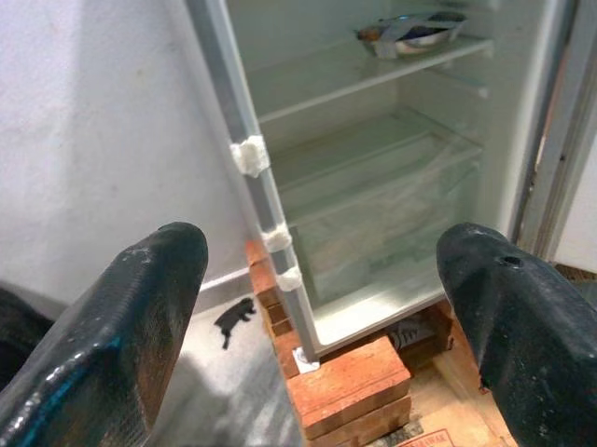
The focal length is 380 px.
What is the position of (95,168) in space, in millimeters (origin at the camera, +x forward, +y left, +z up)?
(781, 423, 112)

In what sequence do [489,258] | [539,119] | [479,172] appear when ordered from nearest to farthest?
[489,258], [539,119], [479,172]

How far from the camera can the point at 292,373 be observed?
2.293ft

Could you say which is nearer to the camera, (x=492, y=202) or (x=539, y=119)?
(x=539, y=119)

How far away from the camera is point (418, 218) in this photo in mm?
702

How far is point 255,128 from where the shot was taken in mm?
399

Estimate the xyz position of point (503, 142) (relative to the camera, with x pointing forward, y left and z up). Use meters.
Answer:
(0.605, -0.321, 0.129)

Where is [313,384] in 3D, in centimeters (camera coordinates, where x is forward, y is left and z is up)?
(67.4, -2.2, -28.7)

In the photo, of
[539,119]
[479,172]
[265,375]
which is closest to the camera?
[539,119]

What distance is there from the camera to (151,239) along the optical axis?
0.084 metres

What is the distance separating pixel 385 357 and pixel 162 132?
2.040 feet

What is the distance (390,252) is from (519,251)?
665 millimetres

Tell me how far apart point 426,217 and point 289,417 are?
0.518 meters

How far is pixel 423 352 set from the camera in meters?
0.868

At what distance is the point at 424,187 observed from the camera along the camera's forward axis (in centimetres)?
65.9

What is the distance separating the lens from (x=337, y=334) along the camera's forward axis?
0.688 meters

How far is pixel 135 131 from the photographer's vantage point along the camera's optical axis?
76.8 centimetres

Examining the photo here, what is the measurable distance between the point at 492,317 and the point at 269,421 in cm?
86.3

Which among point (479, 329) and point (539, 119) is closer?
point (479, 329)

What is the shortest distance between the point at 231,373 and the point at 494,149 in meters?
0.749

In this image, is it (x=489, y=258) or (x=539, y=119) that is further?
(x=539, y=119)

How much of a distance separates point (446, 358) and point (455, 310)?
0.857 metres

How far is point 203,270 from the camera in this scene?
10.3cm
